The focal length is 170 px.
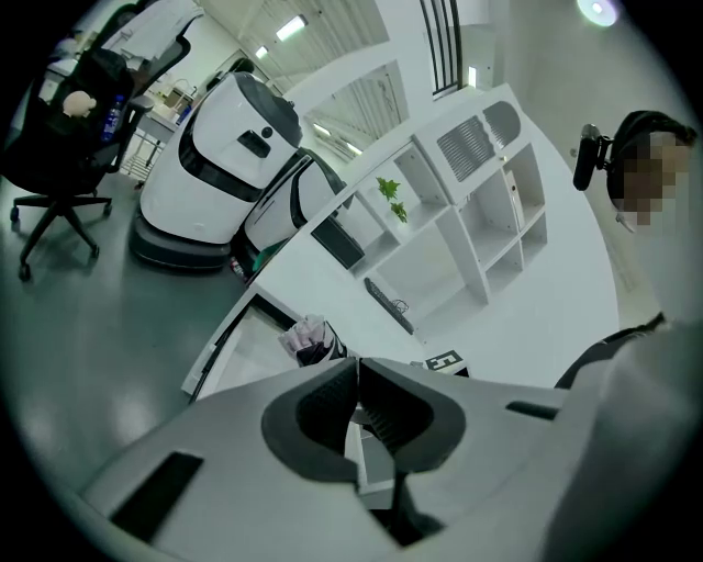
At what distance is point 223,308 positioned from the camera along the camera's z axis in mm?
819

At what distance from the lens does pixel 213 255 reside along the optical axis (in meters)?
0.814

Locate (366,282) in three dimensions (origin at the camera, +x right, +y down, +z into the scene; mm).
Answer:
(66, 23, 833)

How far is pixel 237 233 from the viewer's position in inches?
45.06

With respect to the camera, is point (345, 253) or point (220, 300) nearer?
point (345, 253)

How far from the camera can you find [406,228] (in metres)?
0.609

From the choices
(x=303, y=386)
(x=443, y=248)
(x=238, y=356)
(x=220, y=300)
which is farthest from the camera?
(x=443, y=248)

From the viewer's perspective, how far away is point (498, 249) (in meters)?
0.695

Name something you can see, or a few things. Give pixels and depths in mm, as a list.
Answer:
- umbrella (312,339): 196 mm

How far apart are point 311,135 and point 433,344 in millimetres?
7202

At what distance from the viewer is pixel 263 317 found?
34.1 cm

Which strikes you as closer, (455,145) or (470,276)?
(455,145)

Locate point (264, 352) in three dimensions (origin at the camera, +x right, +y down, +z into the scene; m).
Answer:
(-0.176, 0.149, 0.289)

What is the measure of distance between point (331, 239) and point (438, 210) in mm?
427

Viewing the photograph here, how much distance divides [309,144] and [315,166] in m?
5.871

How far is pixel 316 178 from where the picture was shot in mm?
1044

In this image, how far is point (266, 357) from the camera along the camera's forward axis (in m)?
0.287

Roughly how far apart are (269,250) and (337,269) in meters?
0.772
